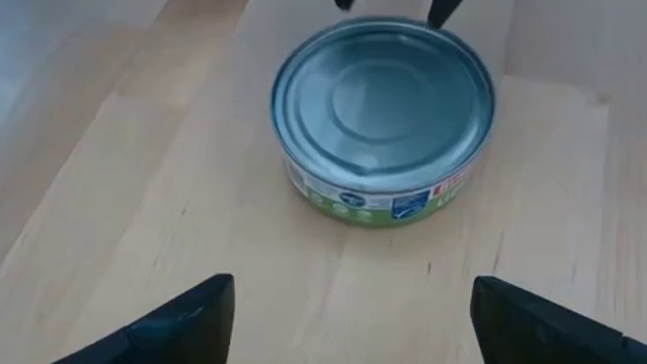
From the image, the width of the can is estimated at 82 mm.
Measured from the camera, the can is 177 mm away.
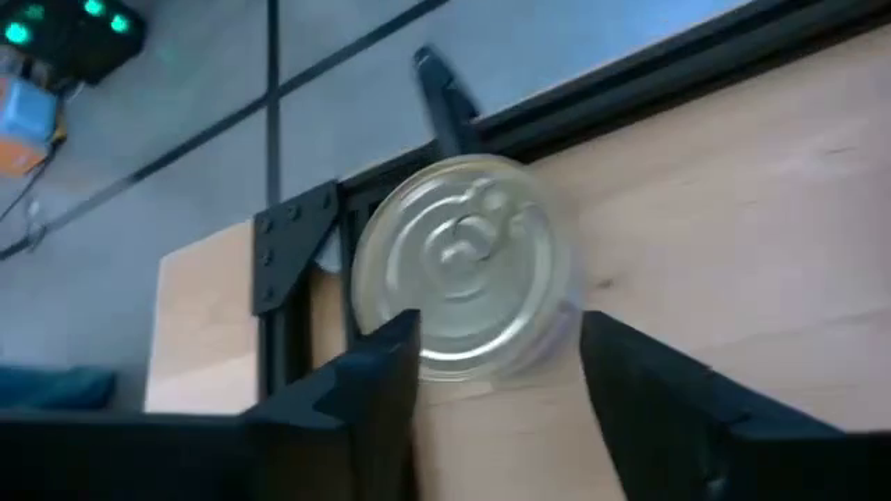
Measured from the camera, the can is 174 mm away.
